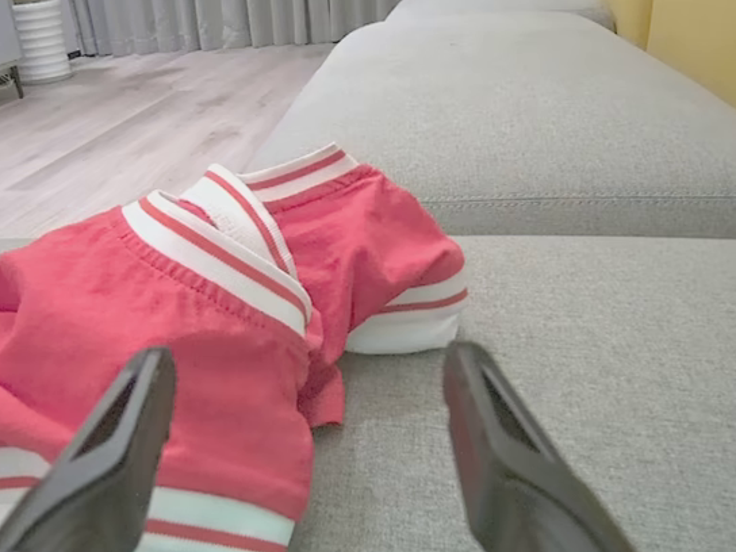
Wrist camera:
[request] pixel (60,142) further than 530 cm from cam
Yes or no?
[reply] No.
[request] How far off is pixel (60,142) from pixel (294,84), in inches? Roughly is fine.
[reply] Around 39 in.
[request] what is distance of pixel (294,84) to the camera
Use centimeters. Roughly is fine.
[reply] Around 274 cm.
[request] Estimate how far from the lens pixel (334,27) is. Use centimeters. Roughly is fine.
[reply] Around 360 cm.
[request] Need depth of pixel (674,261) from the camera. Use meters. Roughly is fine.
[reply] Around 0.39 m.
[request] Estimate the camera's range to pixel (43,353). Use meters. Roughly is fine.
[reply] Around 0.18 m.
